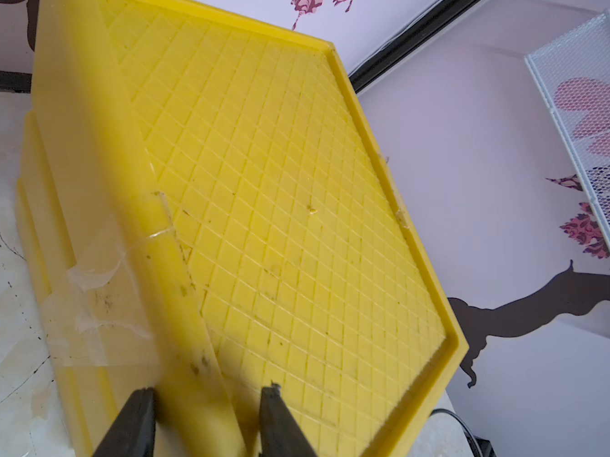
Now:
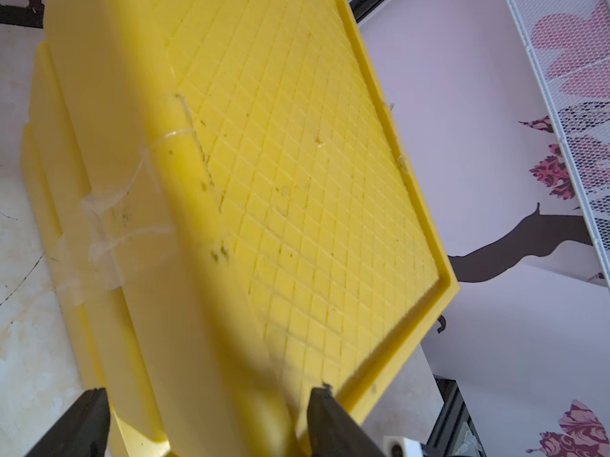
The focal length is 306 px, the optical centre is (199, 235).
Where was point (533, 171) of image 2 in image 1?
[564, 228]
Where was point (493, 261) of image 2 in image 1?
[525, 317]
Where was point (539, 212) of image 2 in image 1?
[572, 269]
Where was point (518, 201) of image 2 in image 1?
[550, 255]
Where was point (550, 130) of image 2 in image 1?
[579, 188]
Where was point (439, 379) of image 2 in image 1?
[473, 439]
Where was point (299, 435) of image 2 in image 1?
moved
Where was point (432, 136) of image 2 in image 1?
[456, 187]
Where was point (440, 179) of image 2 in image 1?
[465, 229]
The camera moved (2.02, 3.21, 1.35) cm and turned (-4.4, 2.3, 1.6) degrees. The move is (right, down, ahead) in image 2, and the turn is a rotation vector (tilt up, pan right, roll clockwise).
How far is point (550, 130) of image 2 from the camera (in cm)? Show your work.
Match in image 1: (579, 188)
Lens distortion: small, but non-square pixels can throw off triangulation
Estimated depth ≈ 48.0 cm
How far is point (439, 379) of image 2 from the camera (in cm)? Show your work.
Match in image 1: (473, 439)
Lens distortion: small, but non-square pixels can throw off triangulation
Estimated depth ≈ 67.6 cm
